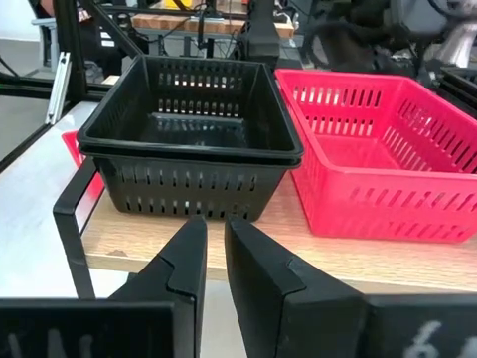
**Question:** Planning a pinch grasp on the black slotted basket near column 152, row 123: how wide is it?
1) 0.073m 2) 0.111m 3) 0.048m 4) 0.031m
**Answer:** 2) 0.111m

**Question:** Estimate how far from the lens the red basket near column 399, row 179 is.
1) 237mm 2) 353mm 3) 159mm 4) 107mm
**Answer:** 3) 159mm

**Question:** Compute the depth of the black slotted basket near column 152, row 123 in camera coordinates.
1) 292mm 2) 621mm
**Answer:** 1) 292mm

